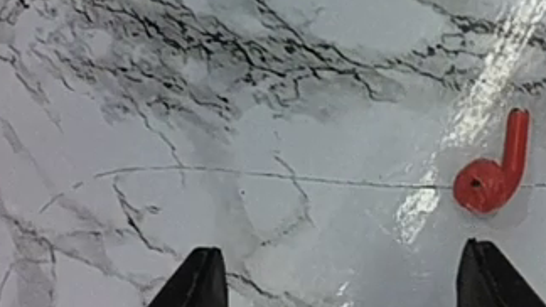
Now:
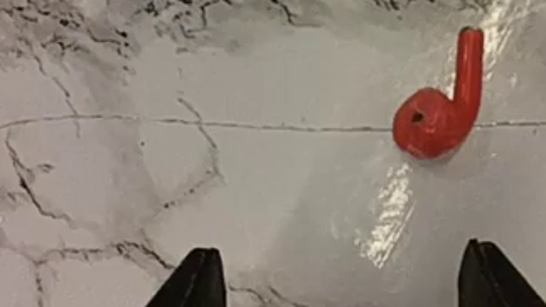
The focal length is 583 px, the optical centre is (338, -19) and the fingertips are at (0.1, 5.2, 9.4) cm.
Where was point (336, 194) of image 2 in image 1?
[405, 238]
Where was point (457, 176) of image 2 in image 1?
[503, 227]
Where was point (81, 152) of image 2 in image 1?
[186, 198]
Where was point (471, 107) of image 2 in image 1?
[516, 173]
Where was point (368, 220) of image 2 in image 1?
[431, 259]
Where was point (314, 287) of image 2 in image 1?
out of view
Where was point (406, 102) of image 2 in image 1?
[466, 168]
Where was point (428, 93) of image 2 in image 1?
[484, 163]
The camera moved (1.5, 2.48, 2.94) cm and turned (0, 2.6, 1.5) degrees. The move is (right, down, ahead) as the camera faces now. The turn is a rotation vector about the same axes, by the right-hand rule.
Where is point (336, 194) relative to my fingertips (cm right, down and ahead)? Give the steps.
Match in image 1: (405, 238)
Lens distortion: too large to triangulate
Depth by eye ≈ 13.0 cm
Right of the camera ≈ 0.0 cm
Down from the camera ≈ 5.0 cm
Offset = (right, down, depth) - fingertips = (0.0, 5.0, 13.0) - (0.1, 5.2, 9.4) = (-0.1, -0.2, 3.6) cm
If I closed now, would that point be between the fingertips? no
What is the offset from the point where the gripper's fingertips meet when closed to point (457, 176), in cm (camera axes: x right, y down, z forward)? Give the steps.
Match in image 1: (503, 227)
Lens distortion: too large to triangulate
Depth by eye ≈ 12.7 cm
Right of the camera ≈ 2.7 cm
Down from the camera ≈ 4.5 cm
Offset = (right, down, depth) - fingertips = (2.7, 4.5, 12.7) - (0.1, 5.2, 9.4) = (2.6, -0.7, 3.3) cm
If I closed now, would that point be between the fingertips? no
